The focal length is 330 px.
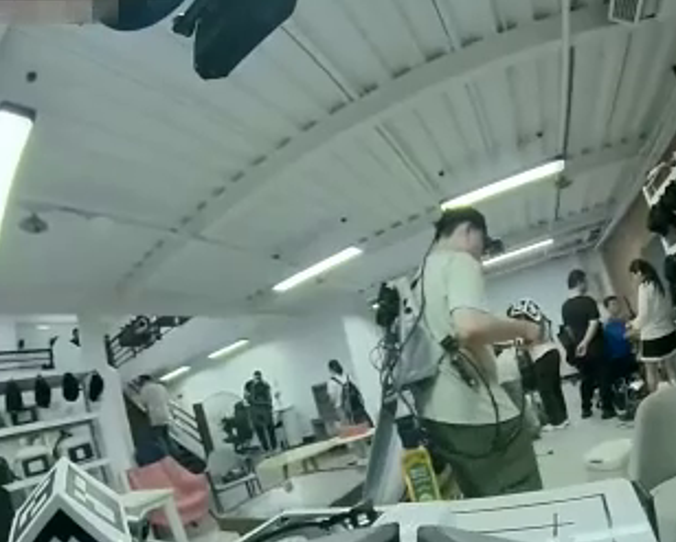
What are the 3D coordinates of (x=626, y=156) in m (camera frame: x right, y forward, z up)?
(3.165, 2.977, 1.554)

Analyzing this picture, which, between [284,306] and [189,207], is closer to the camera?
[189,207]

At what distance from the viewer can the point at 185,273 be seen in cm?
409.4

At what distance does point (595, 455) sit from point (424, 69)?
252.8 centimetres

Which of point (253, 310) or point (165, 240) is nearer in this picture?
point (165, 240)

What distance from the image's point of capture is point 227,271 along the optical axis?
4360 millimetres

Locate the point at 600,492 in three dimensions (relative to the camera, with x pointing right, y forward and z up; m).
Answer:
(0.408, 0.332, -0.332)

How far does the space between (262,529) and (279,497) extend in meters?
1.111

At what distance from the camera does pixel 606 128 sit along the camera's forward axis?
109.78 inches

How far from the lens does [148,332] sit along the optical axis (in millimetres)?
5427

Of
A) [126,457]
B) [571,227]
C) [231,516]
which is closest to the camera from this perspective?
[231,516]

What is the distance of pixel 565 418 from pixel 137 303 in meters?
5.310

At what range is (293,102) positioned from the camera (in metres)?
2.279

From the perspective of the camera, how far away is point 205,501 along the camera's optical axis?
296.1cm

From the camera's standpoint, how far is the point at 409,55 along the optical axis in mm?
2045

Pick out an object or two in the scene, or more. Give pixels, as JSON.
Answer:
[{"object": "standing person", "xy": [466, 356]}]

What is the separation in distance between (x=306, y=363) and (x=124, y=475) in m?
2.808

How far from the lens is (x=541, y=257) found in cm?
448.0
